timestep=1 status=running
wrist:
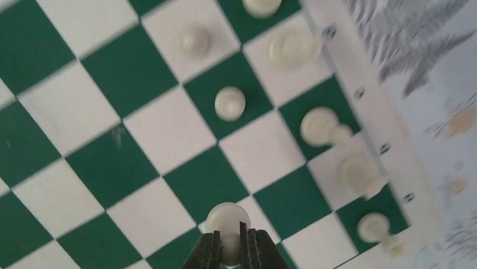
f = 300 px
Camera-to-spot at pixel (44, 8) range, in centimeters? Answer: 14.1cm
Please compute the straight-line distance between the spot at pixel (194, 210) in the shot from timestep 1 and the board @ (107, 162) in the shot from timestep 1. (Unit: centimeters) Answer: 5.5cm
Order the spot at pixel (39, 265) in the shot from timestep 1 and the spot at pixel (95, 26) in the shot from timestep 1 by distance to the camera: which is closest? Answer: The spot at pixel (95, 26) in the shot from timestep 1
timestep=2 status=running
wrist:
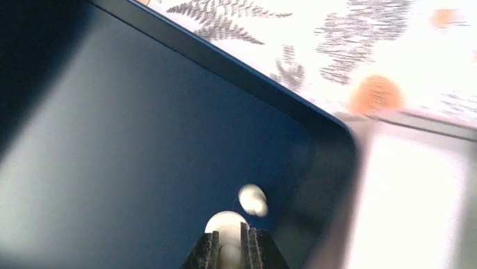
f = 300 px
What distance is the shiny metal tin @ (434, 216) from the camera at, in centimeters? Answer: 21.8cm
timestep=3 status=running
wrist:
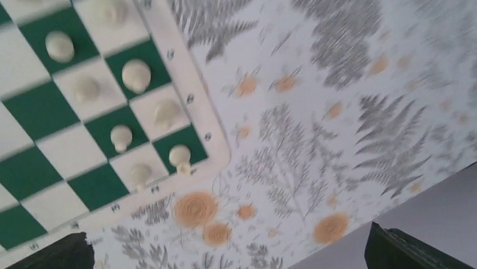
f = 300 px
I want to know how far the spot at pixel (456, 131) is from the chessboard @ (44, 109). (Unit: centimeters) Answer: 42.0cm
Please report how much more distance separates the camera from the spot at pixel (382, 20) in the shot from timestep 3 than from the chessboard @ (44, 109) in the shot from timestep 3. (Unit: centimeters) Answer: 6.0cm
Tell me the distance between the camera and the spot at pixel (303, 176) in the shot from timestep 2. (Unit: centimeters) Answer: 19.0cm
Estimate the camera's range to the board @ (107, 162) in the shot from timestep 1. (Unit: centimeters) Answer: 16.0cm
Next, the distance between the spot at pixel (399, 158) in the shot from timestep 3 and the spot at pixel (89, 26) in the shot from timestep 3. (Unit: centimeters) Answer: 33.3cm
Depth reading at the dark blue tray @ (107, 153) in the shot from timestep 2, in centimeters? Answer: 17.2cm
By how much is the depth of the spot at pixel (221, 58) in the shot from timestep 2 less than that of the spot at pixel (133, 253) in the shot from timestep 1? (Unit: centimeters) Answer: 4.0cm
